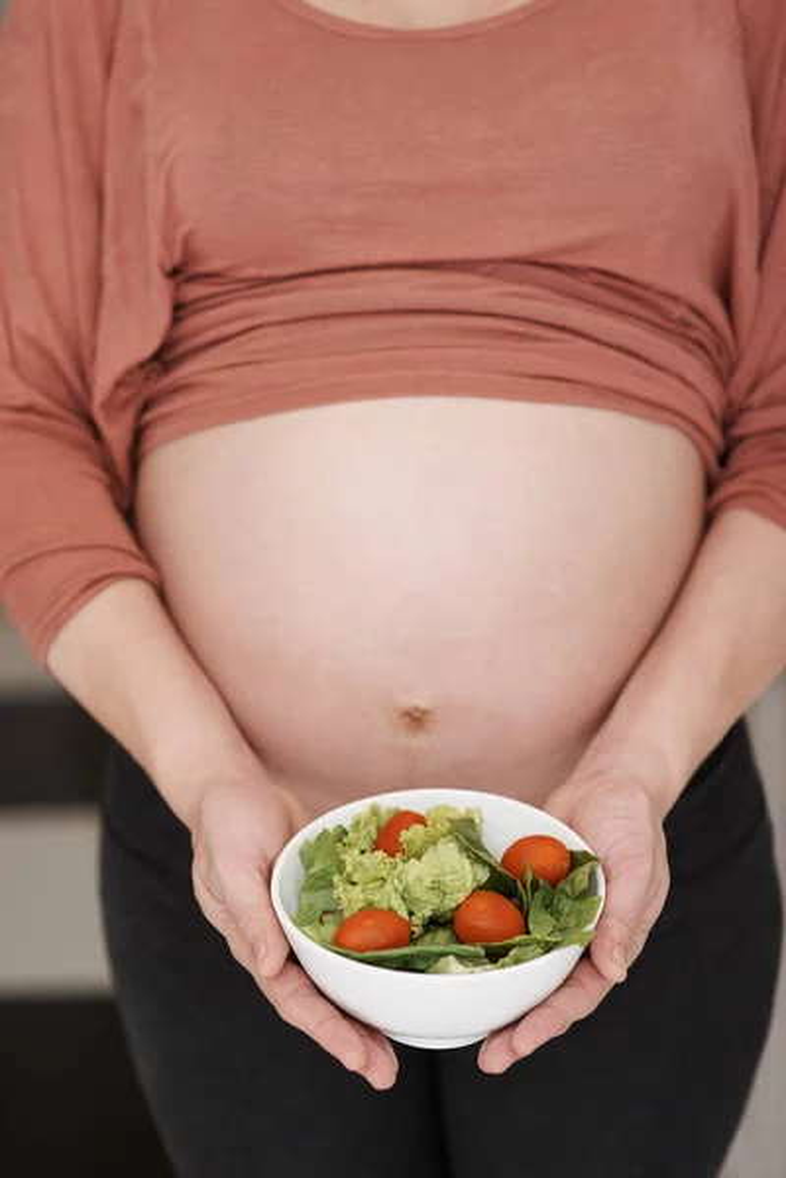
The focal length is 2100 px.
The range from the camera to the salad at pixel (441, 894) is 38.4in.
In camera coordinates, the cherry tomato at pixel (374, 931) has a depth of 37.2in.
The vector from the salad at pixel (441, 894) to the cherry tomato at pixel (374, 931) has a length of 1.8in.
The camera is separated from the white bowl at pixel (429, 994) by 36.3in.
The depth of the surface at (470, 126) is 44.9in.
